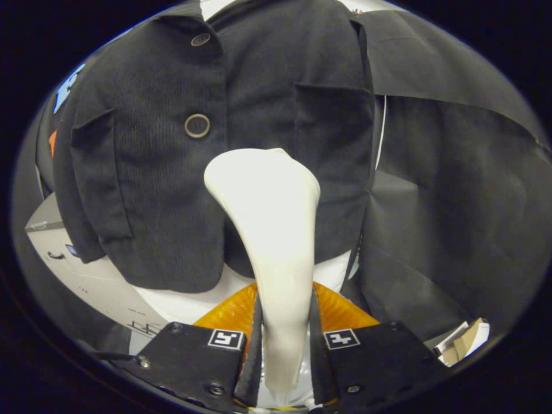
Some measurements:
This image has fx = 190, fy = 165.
Of the dark corduroy jacket seen at [214, 126] and the white garment steamer seen at [272, 230], the one nearer the lens is the white garment steamer.
The white garment steamer seen at [272, 230] and the dark corduroy jacket seen at [214, 126] sit about 11.4 centimeters from each other.
In camera coordinates, point [179, 237] has a depth of 16.7 centimeters.
Point [170, 204] has a depth from the camera of 15.6 centimeters.
The estimated depth of point [441, 158] from the camera is 42.3 centimeters.
As for point [298, 144] and point [394, 118], the farther away is point [394, 118].
Point [386, 153] appears at a camera distance of 65.8 centimeters.
